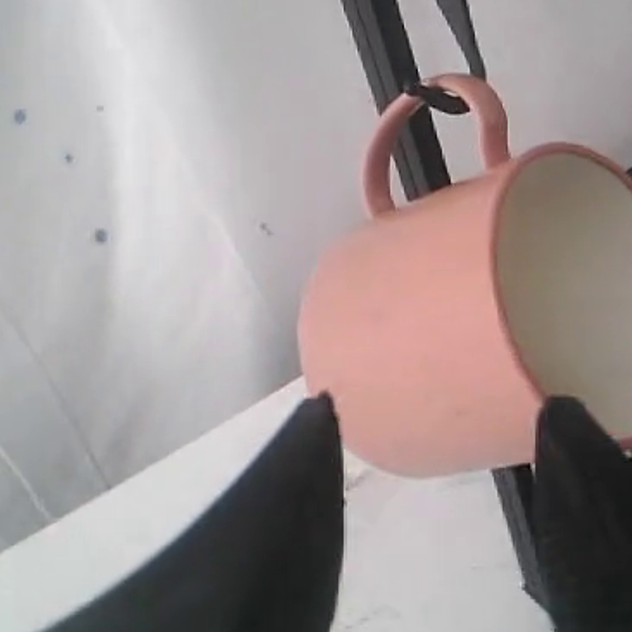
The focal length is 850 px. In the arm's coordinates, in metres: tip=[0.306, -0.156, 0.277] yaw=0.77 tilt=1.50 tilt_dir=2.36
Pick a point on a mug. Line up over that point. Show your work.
Mug: at (430, 330)
Spot straight below the gripper: below the picture
Error right in the picture ≈ -0.009 m
Error up in the picture ≈ 0.094 m
Picture right, in the arm's axes = (cos(yaw), sin(yaw)) = (cos(0.77), sin(0.77)) = (0.718, 0.696)
Picture up, in the arm's axes = (-sin(yaw), cos(yaw)) = (-0.696, 0.718)
Move = error right * picture right + error up * picture up = -0.009 * (0.718, 0.696) + 0.094 * (-0.696, 0.718) = (-0.072, 0.061) m
New position = tip + move = (0.306, -0.156) + (-0.072, 0.061) = (0.234, -0.095) m
Distance to move = sqrt((-0.072)^2 + 0.061^2) = 0.094 m
Already lined up (within 0.02 m)? 0.094 >= 0.02, so no
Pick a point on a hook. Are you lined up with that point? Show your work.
Hook: at (434, 101)
Spot straight below the gripper: below the picture
Error right in the picture ≈ 0.003 m
Error up in the picture ≈ 0.147 m
Picture right, in the arm's axes = (cos(yaw), sin(yaw)) = (cos(0.77), sin(0.77)) = (0.718, 0.696)
Picture up, in the arm's axes = (-sin(yaw), cos(yaw)) = (-0.696, 0.718)
Move = error right * picture right + error up * picture up = 0.003 * (0.718, 0.696) + 0.147 * (-0.696, 0.718) = (-0.100, 0.108) m
New position = tip + move = (0.306, -0.156) + (-0.100, 0.108) = (0.206, -0.048) m
Distance to move = sqrt((-0.100)^2 + 0.108^2) = 0.147 m
Lined up (within 0.02 m)? 0.147 >= 0.02, so no
